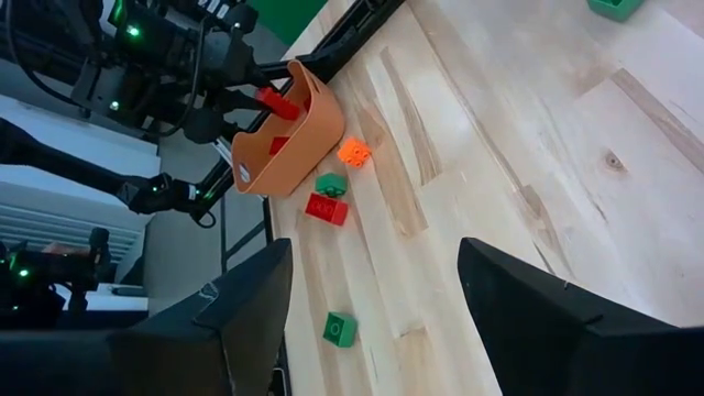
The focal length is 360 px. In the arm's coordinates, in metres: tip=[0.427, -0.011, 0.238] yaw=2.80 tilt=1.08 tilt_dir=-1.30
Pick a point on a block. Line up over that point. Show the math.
Block: at (326, 208)
Going straight down, the gripper lands at: (606, 320)
Error right in the image ≈ -0.278 m
Error up in the image ≈ 0.165 m
Image right, in the arm's axes = (cos(yaw), sin(yaw)) = (cos(2.80), sin(2.80)) = (-0.942, 0.335)
Image up, in the arm's axes = (-sin(yaw), cos(yaw)) = (-0.335, -0.942)
Move = error right * image right + error up * image up = -0.278 * (-0.942, 0.335) + 0.165 * (-0.335, -0.942) = (0.207, -0.249) m
Target = tip + move = (0.427, -0.011) + (0.207, -0.249) = (0.634, -0.260) m
Distance to move = sqrt(0.207^2 + (-0.249)^2) = 0.324 m
Lined up to begin with (within 0.02 m)? 0.324 >= 0.02, so no
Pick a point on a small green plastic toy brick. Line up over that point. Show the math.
Small green plastic toy brick: at (341, 325)
Going straight down, the gripper lands at: (606, 320)
Error right in the image ≈ -0.257 m
Error up in the image ≈ 0.014 m
Image right, in the arm's axes = (cos(yaw), sin(yaw)) = (cos(2.80), sin(2.80)) = (-0.942, 0.335)
Image up, in the arm's axes = (-sin(yaw), cos(yaw)) = (-0.335, -0.942)
Move = error right * image right + error up * image up = -0.257 * (-0.942, 0.335) + 0.014 * (-0.335, -0.942) = (0.237, -0.099) m
Target = tip + move = (0.427, -0.011) + (0.237, -0.099) = (0.664, -0.110) m
Distance to move = sqrt(0.237^2 + (-0.099)^2) = 0.257 m
Lined up to begin with (within 0.02 m)? 0.257 >= 0.02, so no
